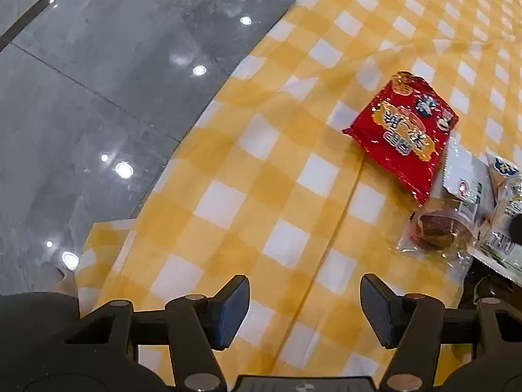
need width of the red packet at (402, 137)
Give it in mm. 83
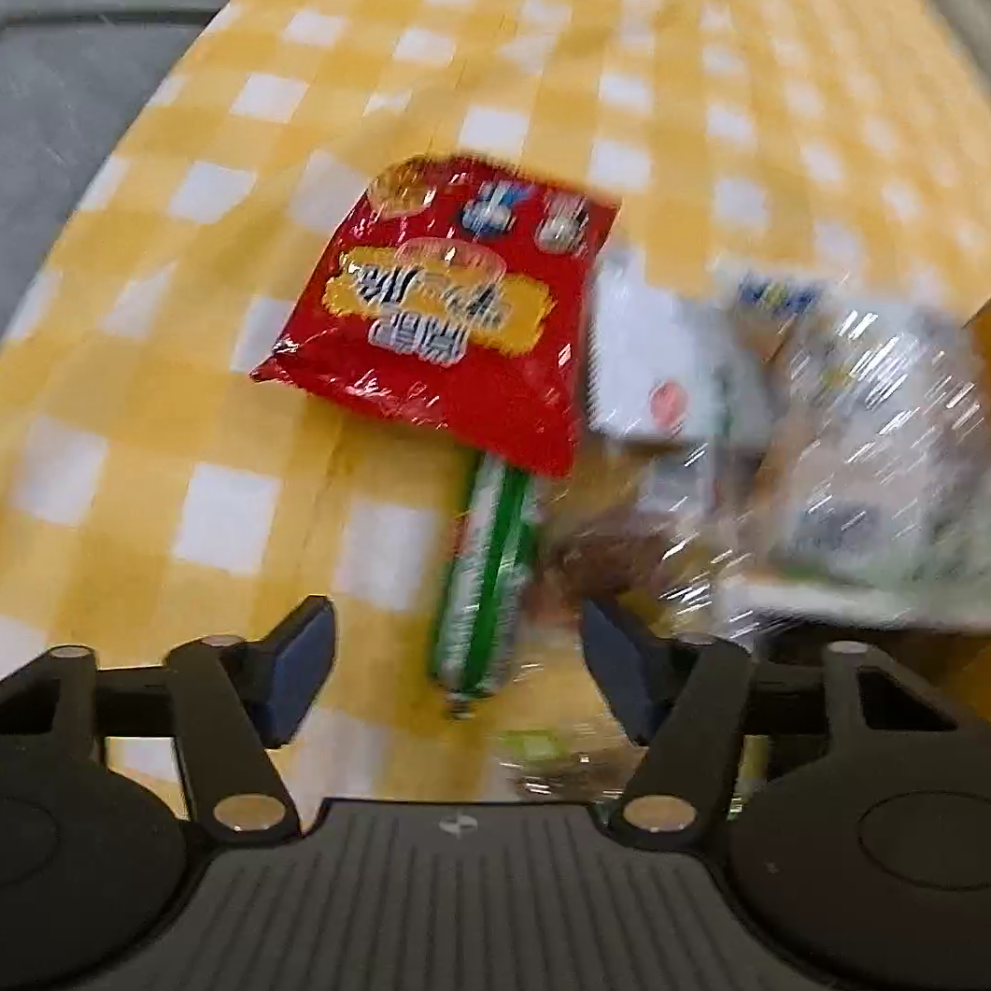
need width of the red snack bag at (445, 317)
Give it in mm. 82
